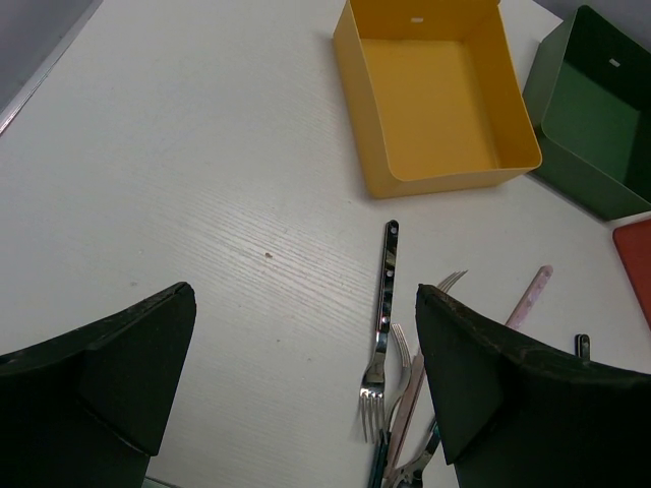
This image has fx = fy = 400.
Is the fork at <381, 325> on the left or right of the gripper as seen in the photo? right
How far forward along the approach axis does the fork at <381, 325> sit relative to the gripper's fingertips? about 4.1in
